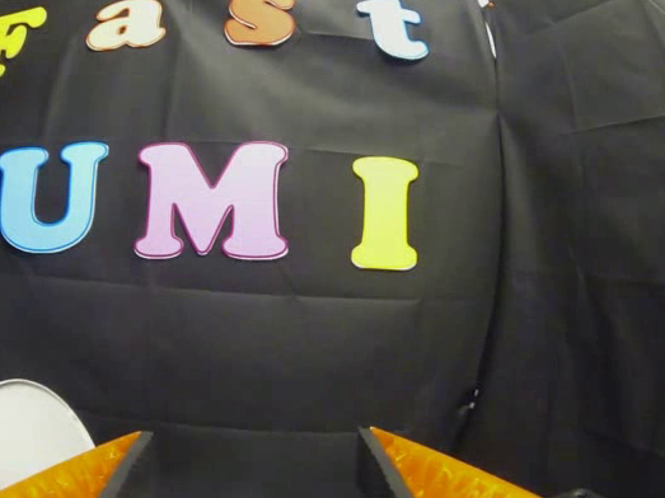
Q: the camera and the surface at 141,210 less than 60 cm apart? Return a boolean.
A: false
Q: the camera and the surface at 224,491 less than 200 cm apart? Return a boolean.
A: true
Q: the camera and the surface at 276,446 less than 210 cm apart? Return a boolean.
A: true
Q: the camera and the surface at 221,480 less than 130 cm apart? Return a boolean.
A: true
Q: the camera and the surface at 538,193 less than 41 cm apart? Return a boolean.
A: false
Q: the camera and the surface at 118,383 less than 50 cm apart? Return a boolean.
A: false
